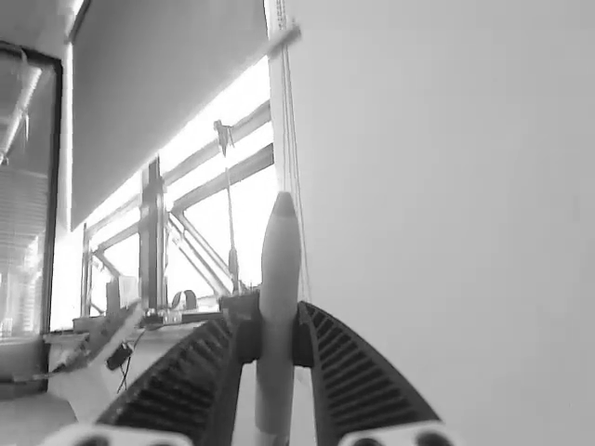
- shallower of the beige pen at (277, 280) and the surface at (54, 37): the beige pen at (277, 280)
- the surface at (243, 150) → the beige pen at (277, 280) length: 103.1 cm
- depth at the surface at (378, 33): 69.7 cm
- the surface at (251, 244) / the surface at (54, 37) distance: 162.7 cm
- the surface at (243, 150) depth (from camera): 111.6 cm
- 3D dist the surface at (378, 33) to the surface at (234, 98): 55.3 cm
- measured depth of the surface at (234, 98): 115.0 cm
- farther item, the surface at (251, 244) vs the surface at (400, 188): the surface at (251, 244)
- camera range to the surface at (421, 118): 63.0 cm
